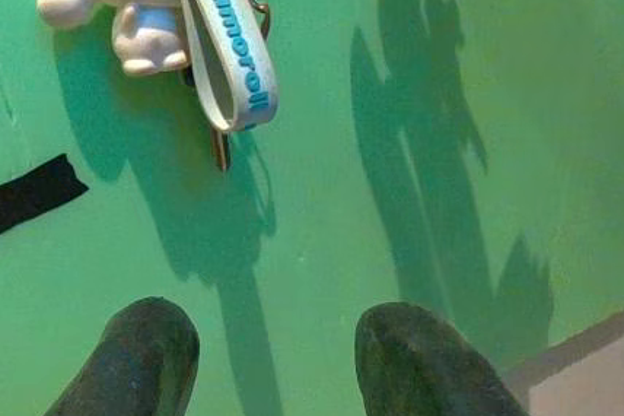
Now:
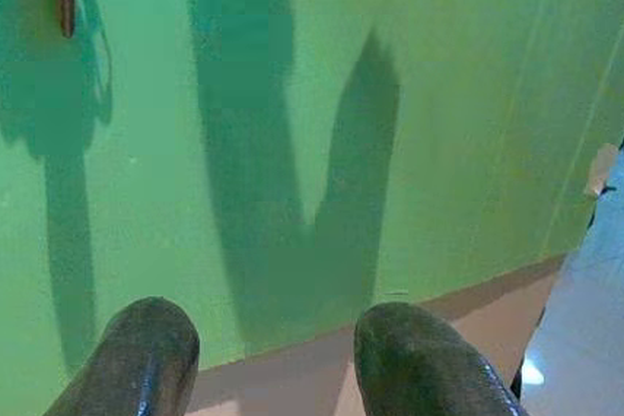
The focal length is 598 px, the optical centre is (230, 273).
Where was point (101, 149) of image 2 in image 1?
[268, 258]
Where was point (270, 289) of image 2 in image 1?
hidden
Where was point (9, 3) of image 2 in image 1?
[166, 158]
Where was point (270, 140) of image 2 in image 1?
[441, 198]
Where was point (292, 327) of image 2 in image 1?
hidden
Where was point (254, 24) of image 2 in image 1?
[414, 91]
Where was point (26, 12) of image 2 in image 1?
[183, 160]
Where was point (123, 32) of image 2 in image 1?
[278, 147]
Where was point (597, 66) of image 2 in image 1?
out of view
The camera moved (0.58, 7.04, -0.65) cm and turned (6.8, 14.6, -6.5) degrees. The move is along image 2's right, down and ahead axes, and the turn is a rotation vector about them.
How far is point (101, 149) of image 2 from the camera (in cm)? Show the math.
Match in image 1: (268, 258)
Lens distortion: small
Without the rotation = (268, 258) rotated by (-6.8, -14.6, 6.5) degrees = (112, 325)
Parallax in y = 325 − 149 = 176 px
Pixels from centre = 325 − 273 = 52 px
Depth = (focal length × move down − pixels from centre × move ahead) / parallax = (598 × 7.04 − 52 × (-0.65)) / 176 = (4209.92 − (-33.8)) / 176 = 4243.72 / 176 = 24.1 cm
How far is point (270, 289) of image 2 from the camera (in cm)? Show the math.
Match in image 1: hidden, so can't triangulate
Estimated depth ≈ 33.4 cm
